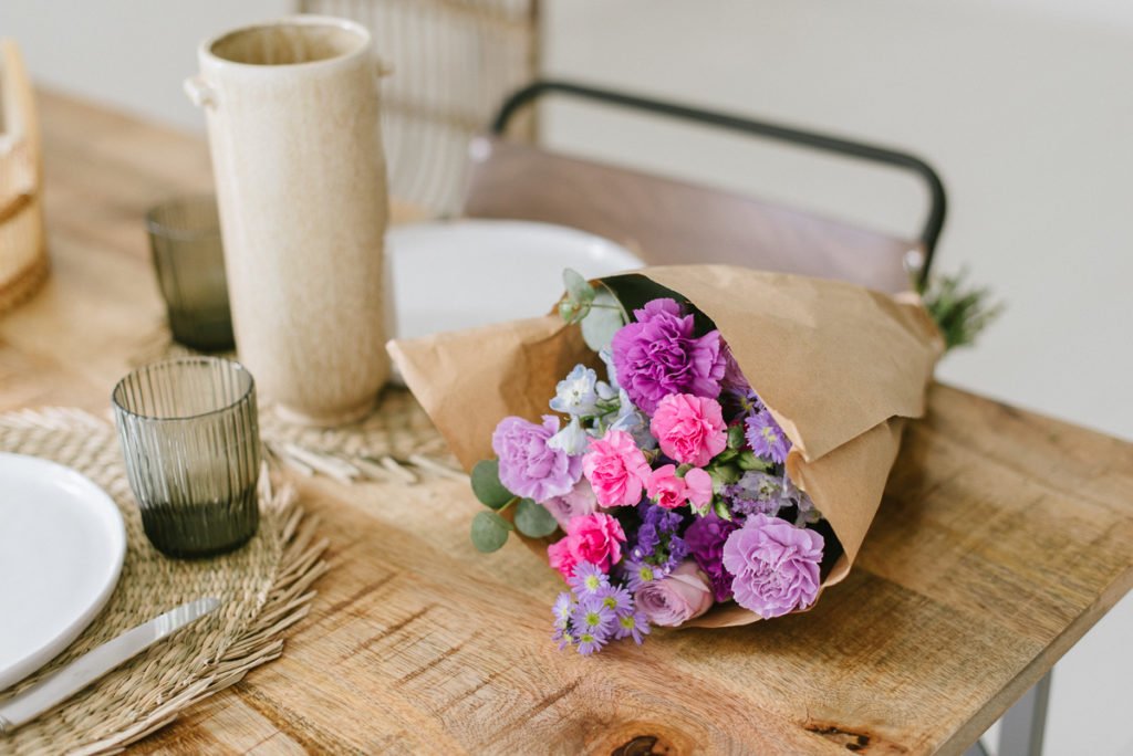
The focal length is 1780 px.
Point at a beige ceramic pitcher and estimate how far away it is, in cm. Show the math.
Pixel: (301, 209)
Endpoints: (281, 19), (322, 423)
Size in pixels = sqrt((322 - 281)^2 + (423 - 19)^2) = 406 px
Actual size ≈ 26.5 cm
Depth = focal length * actual size / size in pixels = 1780 * 26.5 / 406 = 116.2 cm
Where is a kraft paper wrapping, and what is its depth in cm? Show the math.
Pixel: (777, 350)
Endpoints: (392, 356), (923, 391)
Size in pixels = sqrt((923 - 392)^2 + (391 - 356)^2) = 532 px
Actual size ≈ 30.8 cm
Depth = focal length * actual size / size in pixels = 1780 * 30.8 / 532 = 103.1 cm
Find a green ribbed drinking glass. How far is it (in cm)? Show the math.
Pixel: (190, 454)
Endpoints: (177, 359), (206, 554)
Size in pixels = sqrt((206 - 177)^2 + (554 - 359)^2) = 197 px
Actual size ≈ 11.8 cm
Depth = focal length * actual size / size in pixels = 1780 * 11.8 / 197 = 106.6 cm
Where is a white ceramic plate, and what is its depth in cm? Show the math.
Pixel: (487, 272)
Endpoints: (392, 285), (637, 258)
Size in pixels = sqrt((637 - 392)^2 + (285 - 258)^2) = 246 px
Actual size ≈ 19.2 cm
Depth = focal length * actual size / size in pixels = 1780 * 19.2 / 246 = 138.9 cm
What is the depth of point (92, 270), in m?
1.48
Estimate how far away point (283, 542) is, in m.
1.09
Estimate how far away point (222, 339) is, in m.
1.32
